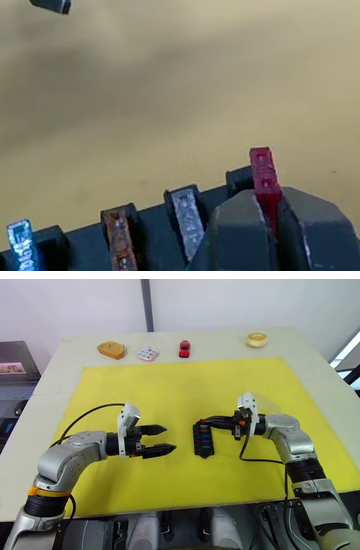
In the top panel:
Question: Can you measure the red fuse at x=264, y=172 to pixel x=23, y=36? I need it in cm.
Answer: 21.7

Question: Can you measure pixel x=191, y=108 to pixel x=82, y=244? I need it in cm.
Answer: 9.6

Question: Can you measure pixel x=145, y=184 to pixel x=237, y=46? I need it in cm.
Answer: 9.3

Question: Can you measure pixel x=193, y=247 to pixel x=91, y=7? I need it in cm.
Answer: 22.7

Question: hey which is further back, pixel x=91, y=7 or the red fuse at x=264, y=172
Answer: pixel x=91, y=7

